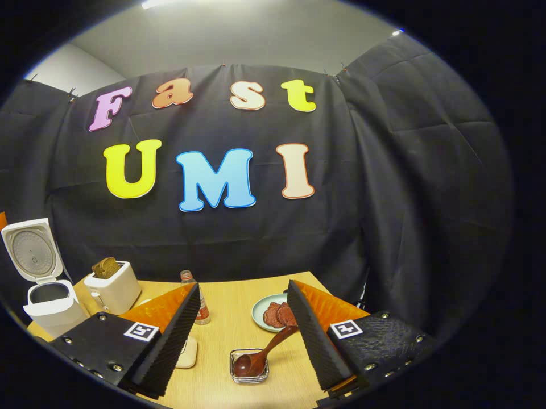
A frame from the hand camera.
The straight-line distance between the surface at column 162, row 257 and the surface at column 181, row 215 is 26.0 cm.
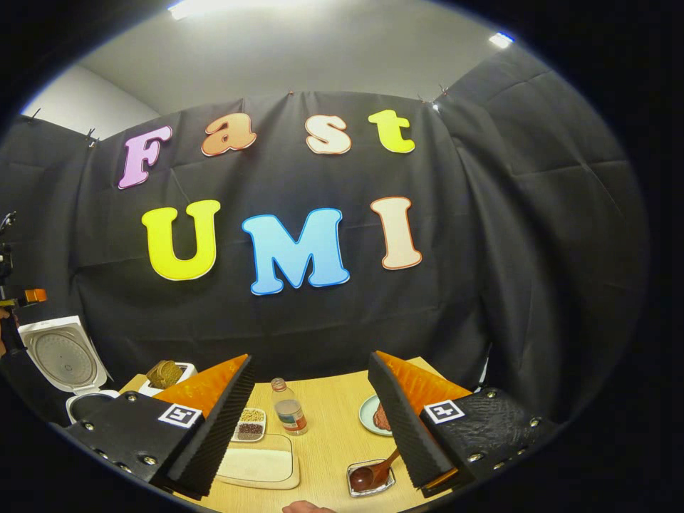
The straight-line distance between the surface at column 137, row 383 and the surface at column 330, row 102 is 166.9 cm.
